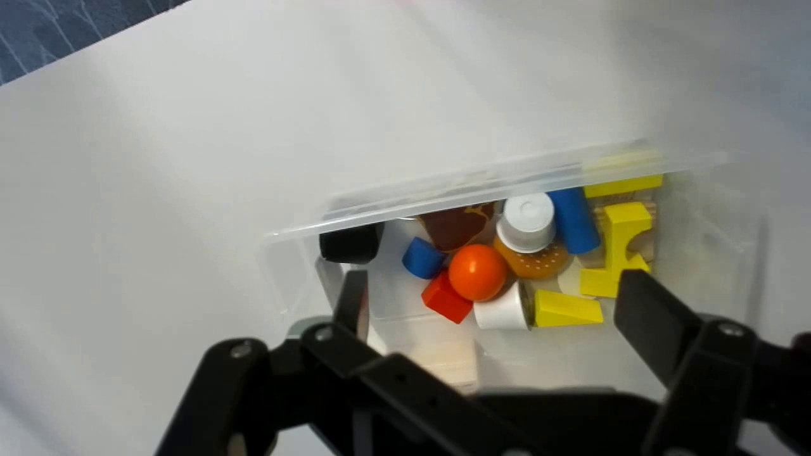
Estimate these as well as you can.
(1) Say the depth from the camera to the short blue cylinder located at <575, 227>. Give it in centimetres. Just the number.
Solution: 38.3
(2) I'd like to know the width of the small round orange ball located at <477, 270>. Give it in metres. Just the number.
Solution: 0.052
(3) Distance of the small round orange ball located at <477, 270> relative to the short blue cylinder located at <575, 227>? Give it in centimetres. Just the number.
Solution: 9.0
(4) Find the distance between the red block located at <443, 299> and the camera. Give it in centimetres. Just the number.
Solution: 43.1
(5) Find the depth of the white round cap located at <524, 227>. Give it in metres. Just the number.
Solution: 0.365
